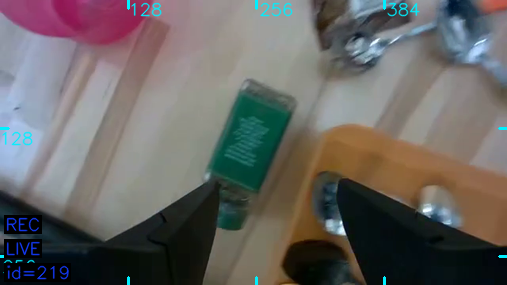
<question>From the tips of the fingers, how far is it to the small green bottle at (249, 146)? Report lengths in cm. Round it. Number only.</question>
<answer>7</answer>
